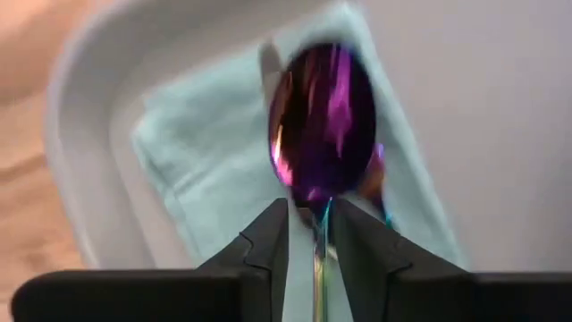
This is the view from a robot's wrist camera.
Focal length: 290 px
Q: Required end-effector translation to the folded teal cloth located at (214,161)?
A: left by 46 millimetres, then up by 9 millimetres, then forward by 35 millimetres
